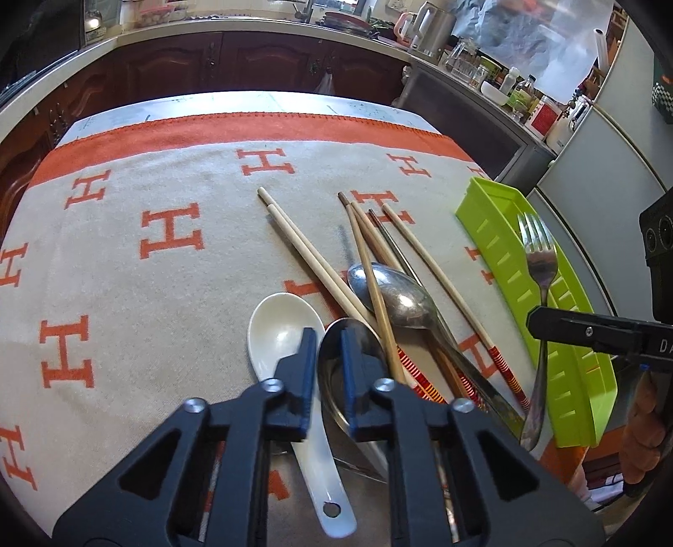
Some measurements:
excess range of the spot at (379, 163) relative to the spot at (425, 286): 8.6 centimeters
camera depth of the steel spoon near (334, 377): 11.3 centimeters
camera depth of the fork near (539, 269): 10.5 centimeters
measured depth of the spot at (273, 218): 17.9 centimeters
distance camera to the spot at (531, 375): 16.0 centimeters
lens-to-spot at (144, 186) distance: 16.3 centimeters
